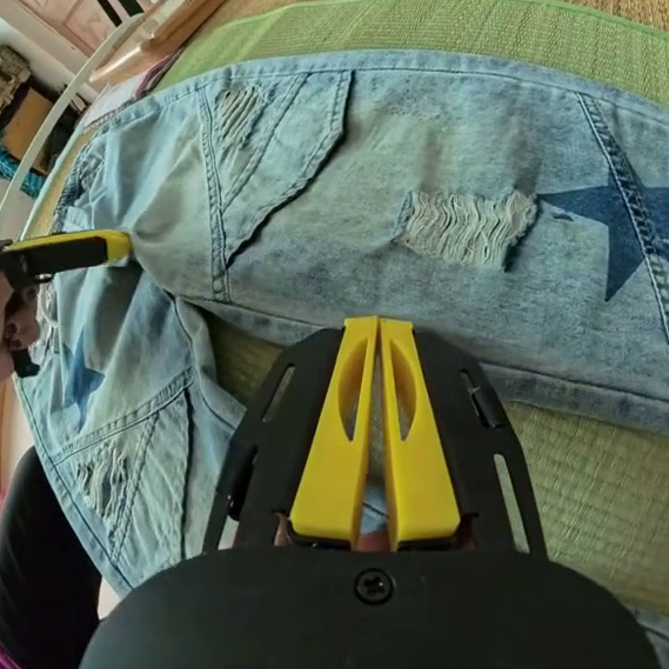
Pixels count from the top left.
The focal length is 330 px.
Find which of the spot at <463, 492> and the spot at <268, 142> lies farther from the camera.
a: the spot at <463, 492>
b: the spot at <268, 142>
b
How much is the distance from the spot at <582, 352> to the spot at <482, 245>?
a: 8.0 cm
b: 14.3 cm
a
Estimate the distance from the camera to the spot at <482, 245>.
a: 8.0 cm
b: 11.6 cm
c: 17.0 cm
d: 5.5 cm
c
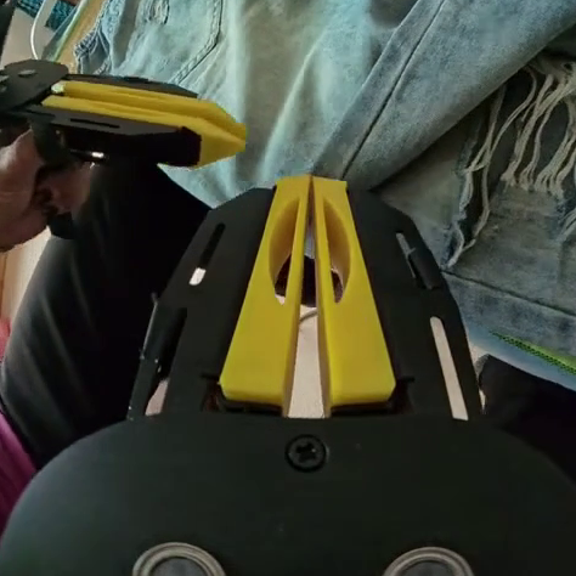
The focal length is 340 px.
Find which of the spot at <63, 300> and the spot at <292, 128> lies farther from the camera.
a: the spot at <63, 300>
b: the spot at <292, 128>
a
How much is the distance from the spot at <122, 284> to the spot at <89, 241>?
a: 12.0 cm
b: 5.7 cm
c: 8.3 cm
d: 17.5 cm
b
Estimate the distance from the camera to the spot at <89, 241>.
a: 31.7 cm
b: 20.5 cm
a
